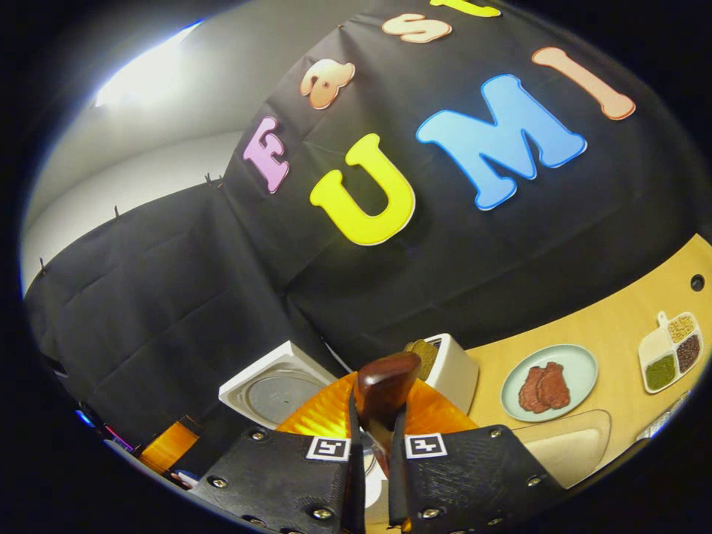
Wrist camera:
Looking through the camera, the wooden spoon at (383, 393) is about 0.085 m away.
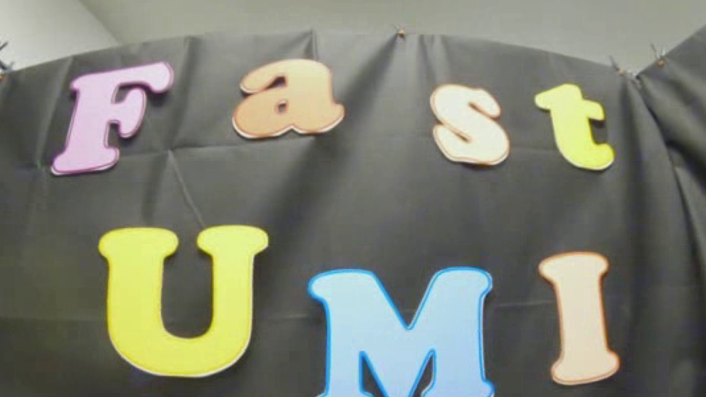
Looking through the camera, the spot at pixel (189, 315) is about 0.739 m away.
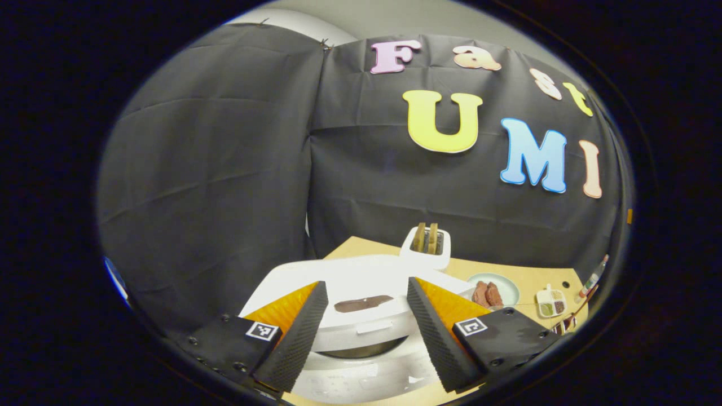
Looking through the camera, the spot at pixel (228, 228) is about 0.593 m away.
